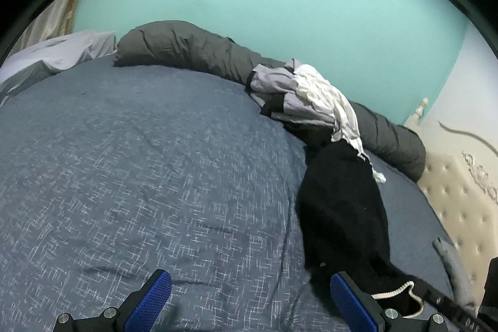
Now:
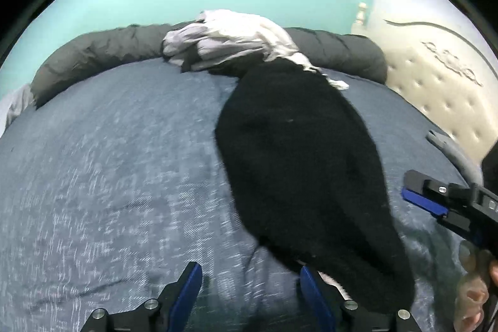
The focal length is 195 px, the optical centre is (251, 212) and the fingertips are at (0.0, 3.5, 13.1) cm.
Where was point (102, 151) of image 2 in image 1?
[195, 164]
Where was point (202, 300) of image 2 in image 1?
[259, 314]
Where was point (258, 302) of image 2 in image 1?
[292, 325]
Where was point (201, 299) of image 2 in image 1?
[256, 313]
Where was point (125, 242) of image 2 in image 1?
[210, 256]
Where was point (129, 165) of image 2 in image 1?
[221, 193]
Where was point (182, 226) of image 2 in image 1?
[254, 260]
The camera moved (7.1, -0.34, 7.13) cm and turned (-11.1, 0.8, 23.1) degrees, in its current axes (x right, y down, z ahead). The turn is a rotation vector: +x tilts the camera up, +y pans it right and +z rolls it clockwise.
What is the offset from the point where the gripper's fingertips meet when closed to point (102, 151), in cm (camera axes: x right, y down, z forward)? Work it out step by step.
In image 1: (195, 164)
Lens distortion: too large to triangulate
Estimated depth ≈ 18.1 cm
Right of the camera ≈ -18.6 cm
Down from the camera ≈ -7.6 cm
Offset = (right, down, depth) - fingertips = (-18.6, -7.6, 18.1) - (0.0, 3.5, 13.1) = (-18.6, -11.1, 5.0) cm
Between the fingers? no
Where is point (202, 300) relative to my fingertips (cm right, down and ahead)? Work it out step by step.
In image 1: (259, 314)
Lens distortion: too large to triangulate
Estimated depth ≈ 12.0 cm
Right of the camera ≈ -3.3 cm
Down from the camera ≈ 6.0 cm
Offset = (right, down, depth) - fingertips = (-3.3, 6.0, 12.0) - (0.0, 3.5, 13.1) = (-3.3, 2.5, -1.1) cm
Between the fingers? no
